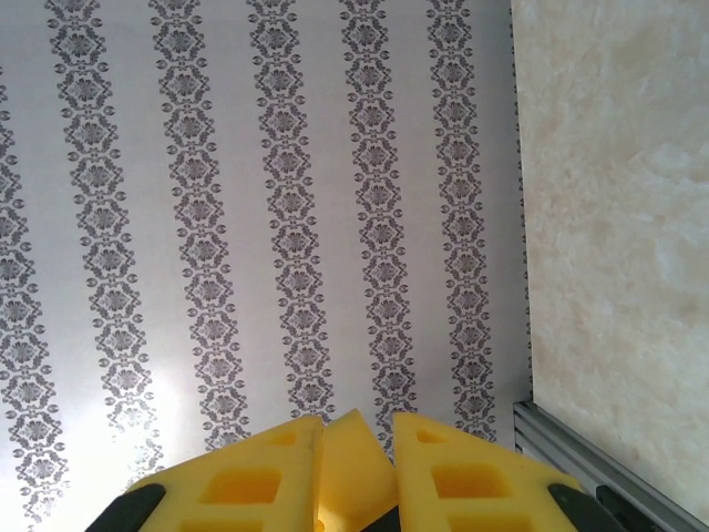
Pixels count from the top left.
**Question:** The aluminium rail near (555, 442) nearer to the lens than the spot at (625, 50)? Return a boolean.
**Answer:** false

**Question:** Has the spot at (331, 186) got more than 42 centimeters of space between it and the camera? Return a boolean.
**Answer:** true

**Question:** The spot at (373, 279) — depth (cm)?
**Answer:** roughly 69.1 centimeters

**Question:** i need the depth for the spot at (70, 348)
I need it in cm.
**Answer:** roughly 63.5 centimeters

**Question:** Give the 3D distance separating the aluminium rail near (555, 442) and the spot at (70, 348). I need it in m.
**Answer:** roughly 0.716 meters

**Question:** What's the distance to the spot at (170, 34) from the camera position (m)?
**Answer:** roughly 0.617 meters

